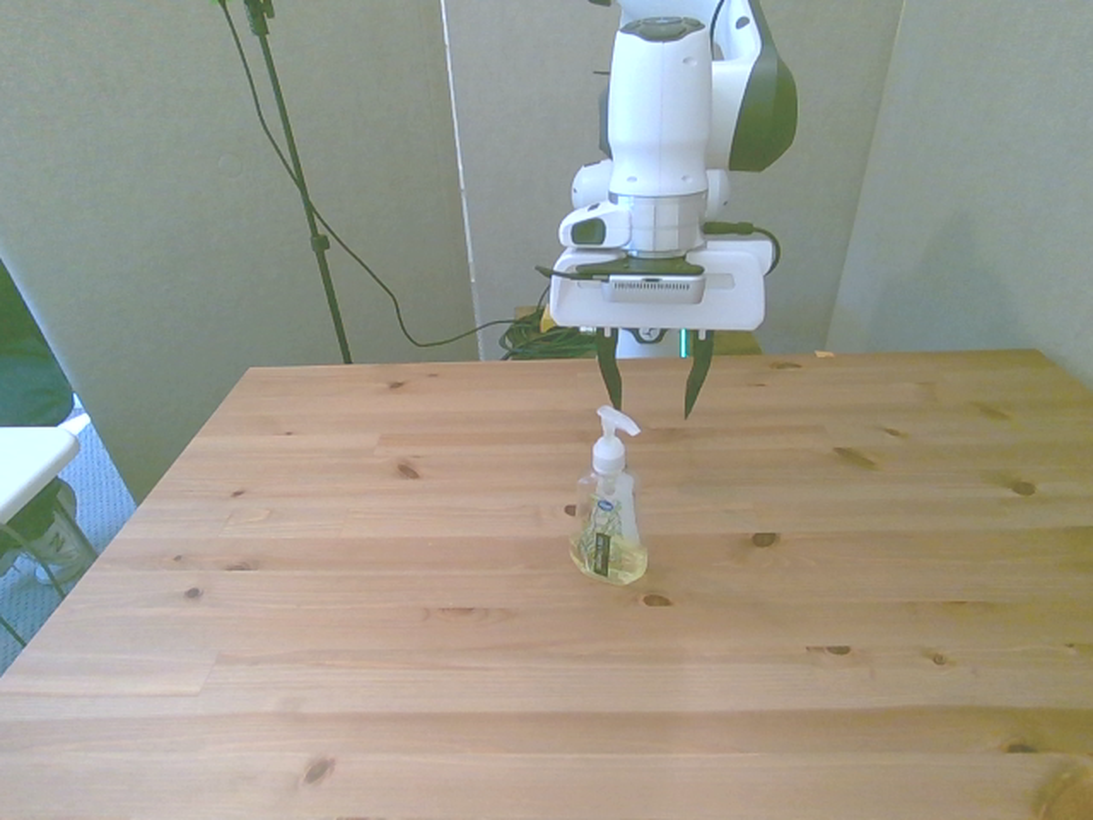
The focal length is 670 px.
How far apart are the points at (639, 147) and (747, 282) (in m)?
0.153
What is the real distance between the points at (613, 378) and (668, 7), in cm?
40.4
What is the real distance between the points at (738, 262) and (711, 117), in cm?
12.2
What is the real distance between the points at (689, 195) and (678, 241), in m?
0.038
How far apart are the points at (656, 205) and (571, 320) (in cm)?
13.9
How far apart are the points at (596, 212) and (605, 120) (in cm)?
8.2
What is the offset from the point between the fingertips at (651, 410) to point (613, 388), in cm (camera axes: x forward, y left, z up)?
-1.5, 4.0, 2.2
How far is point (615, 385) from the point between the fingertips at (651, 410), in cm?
4.9
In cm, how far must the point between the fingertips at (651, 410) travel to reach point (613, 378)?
5.6
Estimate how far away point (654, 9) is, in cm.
72.2
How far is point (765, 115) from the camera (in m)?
0.588
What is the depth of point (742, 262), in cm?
58.8
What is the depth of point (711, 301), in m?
0.609
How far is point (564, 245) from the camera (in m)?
0.599
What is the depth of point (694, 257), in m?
0.594
